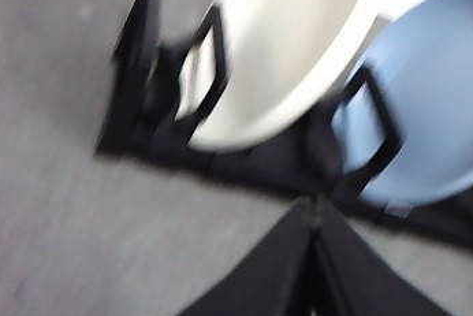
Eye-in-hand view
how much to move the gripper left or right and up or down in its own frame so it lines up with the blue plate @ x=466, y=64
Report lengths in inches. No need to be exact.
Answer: You'd move 5in to the right and 3in down.
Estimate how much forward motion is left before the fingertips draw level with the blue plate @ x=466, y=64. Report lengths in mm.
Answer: About 363mm.
